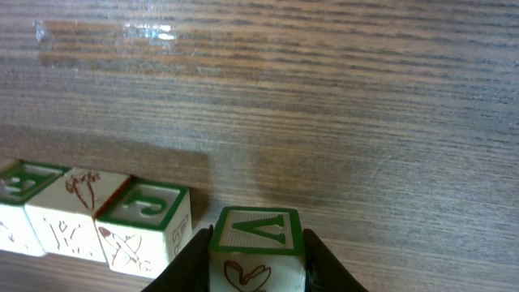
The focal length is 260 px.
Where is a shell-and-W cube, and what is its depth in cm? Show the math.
Location: (256, 246)
Opposite edges: (208, 249), (304, 249)
Size in pixels = 304 - 208 = 96 px
True size: about 2.9 cm
Depth = focal length * true size / size in pixels = 260 * 2.9 / 96 = 7.9 cm
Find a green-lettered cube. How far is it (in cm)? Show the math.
Location: (26, 177)
Opposite edges: (19, 252), (34, 163)
Size in pixels = sqrt((34 - 19)^2 + (252 - 163)^2) = 90 px
True size: about 4.1 cm
Depth = focal length * true size / size in pixels = 260 * 4.1 / 90 = 11.8 cm
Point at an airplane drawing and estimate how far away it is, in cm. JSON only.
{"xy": [126, 246], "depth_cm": 10.7}
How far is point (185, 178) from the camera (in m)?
0.124
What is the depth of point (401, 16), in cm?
8.3
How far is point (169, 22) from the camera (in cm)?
9.3
